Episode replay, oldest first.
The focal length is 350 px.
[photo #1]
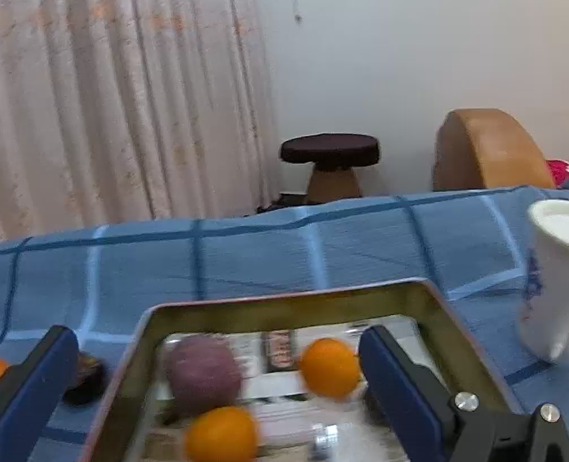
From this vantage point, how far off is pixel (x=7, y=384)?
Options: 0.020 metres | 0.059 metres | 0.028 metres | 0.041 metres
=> 0.059 metres
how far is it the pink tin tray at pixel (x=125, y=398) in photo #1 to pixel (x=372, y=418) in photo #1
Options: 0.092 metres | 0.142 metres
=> 0.142 metres
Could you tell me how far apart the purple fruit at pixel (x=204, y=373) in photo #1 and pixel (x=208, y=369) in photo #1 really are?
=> 0.003 metres
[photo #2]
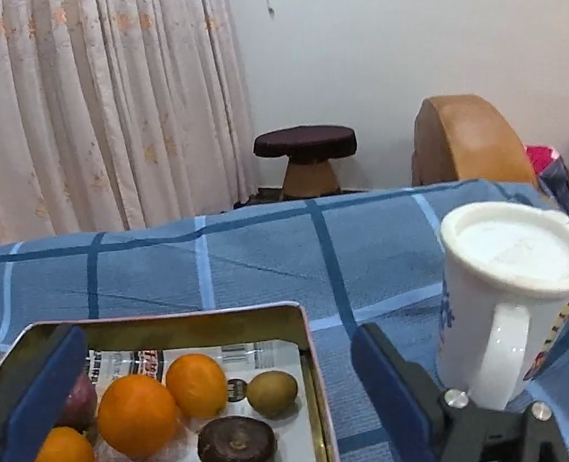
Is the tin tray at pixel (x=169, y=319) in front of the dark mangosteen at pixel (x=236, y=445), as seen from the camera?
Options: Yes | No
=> No
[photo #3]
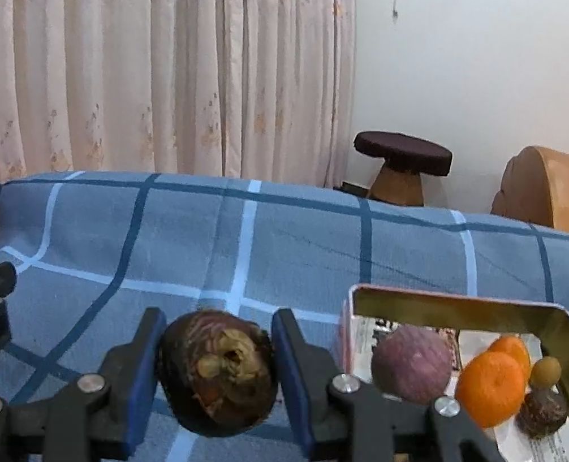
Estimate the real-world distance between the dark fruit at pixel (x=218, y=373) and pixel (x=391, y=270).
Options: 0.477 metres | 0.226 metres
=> 0.226 metres
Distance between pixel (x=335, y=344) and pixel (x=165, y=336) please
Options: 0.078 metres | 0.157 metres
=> 0.157 metres
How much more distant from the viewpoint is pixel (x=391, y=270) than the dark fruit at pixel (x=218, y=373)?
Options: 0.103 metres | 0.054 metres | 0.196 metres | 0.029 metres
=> 0.196 metres
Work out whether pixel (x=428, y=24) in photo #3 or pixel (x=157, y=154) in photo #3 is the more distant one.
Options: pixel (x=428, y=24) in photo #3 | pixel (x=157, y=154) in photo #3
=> pixel (x=428, y=24) in photo #3
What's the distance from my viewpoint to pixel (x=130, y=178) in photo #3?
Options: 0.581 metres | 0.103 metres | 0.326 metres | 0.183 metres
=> 0.326 metres
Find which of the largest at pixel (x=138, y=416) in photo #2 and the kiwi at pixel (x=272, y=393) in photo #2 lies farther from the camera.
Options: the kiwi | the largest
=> the kiwi
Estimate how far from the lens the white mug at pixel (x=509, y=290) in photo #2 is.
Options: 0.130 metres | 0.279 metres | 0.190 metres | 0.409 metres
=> 0.130 metres
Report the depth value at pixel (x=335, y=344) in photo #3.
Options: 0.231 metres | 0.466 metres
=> 0.231 metres
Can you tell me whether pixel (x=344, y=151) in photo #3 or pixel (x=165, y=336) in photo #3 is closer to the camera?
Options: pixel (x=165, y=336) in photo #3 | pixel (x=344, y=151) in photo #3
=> pixel (x=165, y=336) in photo #3
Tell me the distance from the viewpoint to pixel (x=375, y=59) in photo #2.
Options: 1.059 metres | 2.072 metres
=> 2.072 metres
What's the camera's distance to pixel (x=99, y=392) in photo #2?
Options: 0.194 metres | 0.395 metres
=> 0.194 metres
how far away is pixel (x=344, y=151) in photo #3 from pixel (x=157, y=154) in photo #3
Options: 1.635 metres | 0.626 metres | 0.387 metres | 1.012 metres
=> 1.635 metres
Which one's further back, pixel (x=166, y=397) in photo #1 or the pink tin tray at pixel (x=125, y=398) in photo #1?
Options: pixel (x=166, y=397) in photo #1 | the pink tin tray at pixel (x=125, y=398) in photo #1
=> pixel (x=166, y=397) in photo #1
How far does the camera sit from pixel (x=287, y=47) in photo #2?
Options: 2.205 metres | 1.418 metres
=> 2.205 metres
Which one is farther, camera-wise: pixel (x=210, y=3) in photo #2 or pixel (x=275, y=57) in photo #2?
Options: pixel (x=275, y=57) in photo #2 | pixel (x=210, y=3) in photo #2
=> pixel (x=275, y=57) in photo #2
